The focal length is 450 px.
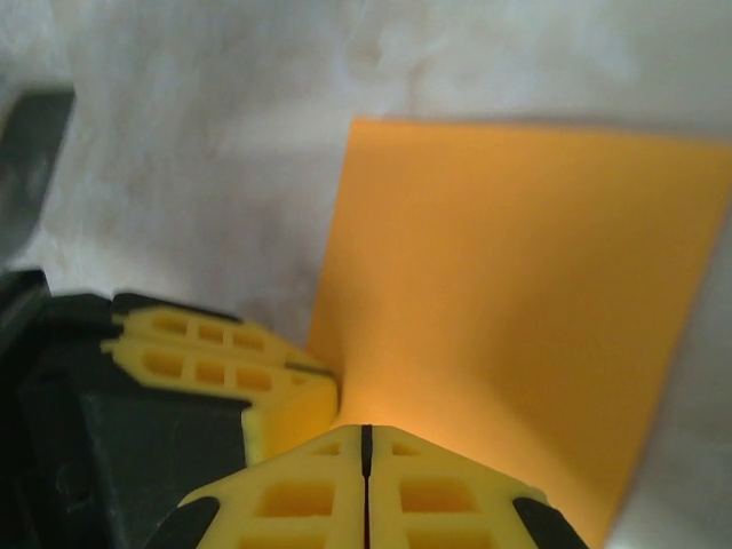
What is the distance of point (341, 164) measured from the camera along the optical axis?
14.3cm

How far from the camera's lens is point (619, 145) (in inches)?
3.71

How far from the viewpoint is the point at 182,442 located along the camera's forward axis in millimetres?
104

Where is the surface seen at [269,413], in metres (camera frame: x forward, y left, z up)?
(0.111, 0.024, -0.033)

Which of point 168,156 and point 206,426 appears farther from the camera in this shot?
point 168,156

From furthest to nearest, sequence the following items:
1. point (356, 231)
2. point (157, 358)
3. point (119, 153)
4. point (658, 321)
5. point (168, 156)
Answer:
point (119, 153), point (168, 156), point (356, 231), point (157, 358), point (658, 321)

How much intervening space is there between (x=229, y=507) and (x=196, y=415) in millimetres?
45

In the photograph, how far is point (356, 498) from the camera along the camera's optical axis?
0.211 feet

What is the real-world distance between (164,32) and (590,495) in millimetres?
251

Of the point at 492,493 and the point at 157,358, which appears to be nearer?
the point at 492,493

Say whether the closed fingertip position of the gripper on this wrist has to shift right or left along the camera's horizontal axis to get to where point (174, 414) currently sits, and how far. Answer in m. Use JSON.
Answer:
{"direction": "left", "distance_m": 0.044}

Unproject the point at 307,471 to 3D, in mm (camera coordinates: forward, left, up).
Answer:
(71, 9, -31)

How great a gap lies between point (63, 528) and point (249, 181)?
0.121m

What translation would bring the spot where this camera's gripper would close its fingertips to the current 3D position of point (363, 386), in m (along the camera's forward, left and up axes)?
(0.045, 0.002, 0.003)

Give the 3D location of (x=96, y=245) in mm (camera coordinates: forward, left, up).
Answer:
(266, 160, 20)

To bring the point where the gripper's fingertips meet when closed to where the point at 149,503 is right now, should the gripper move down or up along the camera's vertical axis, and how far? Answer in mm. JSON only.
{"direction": "down", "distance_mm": 18}

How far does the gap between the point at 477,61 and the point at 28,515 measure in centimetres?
15.3

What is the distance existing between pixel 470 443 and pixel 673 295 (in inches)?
2.30

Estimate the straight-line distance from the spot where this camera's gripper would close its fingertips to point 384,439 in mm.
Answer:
13

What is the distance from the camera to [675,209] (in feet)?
0.289

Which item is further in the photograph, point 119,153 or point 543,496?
point 119,153

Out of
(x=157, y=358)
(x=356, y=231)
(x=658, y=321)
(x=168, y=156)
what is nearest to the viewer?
(x=658, y=321)

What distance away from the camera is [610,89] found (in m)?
0.095

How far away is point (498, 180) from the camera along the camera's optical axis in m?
0.111

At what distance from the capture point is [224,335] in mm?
137

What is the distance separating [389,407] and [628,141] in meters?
0.091

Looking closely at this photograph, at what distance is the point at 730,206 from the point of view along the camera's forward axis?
83mm
